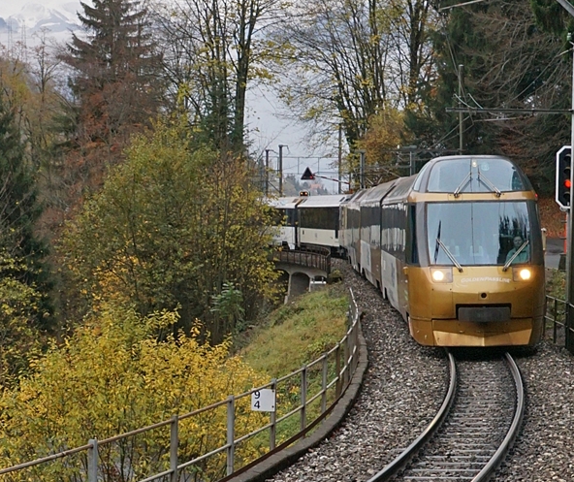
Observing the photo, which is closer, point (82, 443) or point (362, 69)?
point (82, 443)

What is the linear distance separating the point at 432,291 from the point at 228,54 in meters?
24.6

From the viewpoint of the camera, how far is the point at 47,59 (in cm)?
6189

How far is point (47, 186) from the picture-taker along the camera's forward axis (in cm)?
4847

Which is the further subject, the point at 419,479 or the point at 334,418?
the point at 334,418

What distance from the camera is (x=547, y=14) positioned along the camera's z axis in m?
35.7

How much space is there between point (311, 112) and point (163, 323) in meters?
25.6

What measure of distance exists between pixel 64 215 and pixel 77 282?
24.2 feet

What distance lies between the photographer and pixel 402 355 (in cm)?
2312

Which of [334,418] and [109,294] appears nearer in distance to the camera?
[334,418]

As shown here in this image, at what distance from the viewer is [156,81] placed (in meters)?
50.2

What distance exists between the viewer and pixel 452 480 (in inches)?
539

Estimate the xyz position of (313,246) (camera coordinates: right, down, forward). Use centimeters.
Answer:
(130, 27, 5633)

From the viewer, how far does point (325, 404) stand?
18.8 metres

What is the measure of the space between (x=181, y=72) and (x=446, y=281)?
25947mm

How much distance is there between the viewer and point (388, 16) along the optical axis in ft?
160

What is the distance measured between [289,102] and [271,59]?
20.6 ft

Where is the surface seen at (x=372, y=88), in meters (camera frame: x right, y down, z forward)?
(3.85, -6.87, 51.15)

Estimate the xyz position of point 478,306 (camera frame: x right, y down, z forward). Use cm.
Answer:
(338, 116, 2058)

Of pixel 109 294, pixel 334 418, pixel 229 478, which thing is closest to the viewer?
pixel 229 478

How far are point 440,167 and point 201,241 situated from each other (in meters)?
14.5

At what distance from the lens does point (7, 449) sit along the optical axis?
794 inches

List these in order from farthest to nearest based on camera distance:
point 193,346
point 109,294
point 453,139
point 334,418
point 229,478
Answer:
point 453,139
point 109,294
point 193,346
point 334,418
point 229,478
